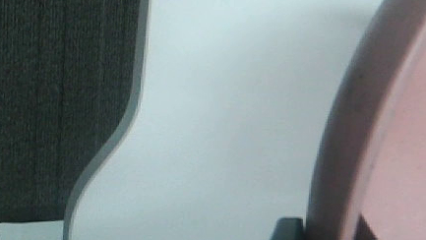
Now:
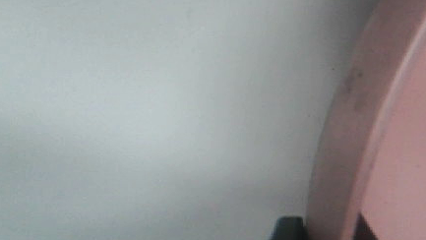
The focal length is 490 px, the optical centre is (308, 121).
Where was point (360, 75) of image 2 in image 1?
moved
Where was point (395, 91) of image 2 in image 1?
moved
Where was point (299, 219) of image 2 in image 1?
on the gripper
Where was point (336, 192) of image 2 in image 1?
moved
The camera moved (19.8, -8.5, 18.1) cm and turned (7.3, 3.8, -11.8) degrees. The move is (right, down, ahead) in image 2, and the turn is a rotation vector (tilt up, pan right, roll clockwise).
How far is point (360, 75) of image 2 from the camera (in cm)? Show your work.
In image 1: it moved, so can't triangulate
Estimated depth ≈ 9.5 cm
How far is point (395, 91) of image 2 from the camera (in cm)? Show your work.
In image 1: it moved, so can't triangulate
Estimated depth ≈ 8.3 cm
